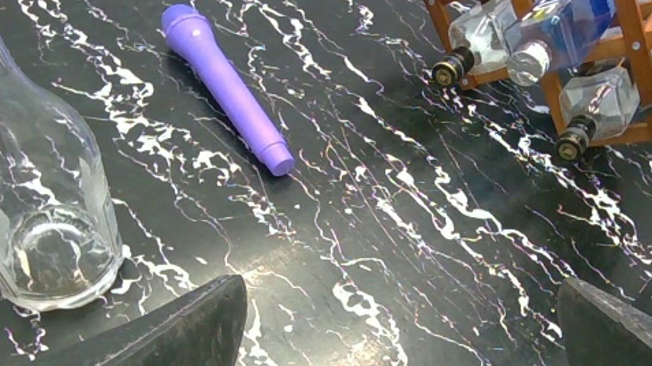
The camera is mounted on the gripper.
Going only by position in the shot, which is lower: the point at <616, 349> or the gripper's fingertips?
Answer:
the point at <616, 349>
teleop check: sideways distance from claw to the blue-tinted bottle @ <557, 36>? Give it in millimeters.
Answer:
139 millimeters right
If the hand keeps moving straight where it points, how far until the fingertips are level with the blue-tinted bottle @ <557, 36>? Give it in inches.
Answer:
around 14.6 inches
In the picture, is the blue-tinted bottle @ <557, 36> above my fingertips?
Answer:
yes
